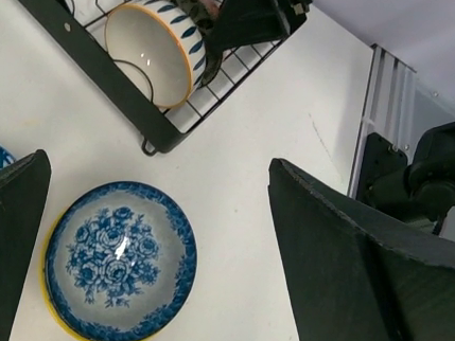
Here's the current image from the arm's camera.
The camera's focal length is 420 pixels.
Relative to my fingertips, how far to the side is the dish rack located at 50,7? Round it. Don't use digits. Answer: twelve centimetres to the left
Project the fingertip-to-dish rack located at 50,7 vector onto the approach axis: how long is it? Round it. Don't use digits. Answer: twenty-five centimetres
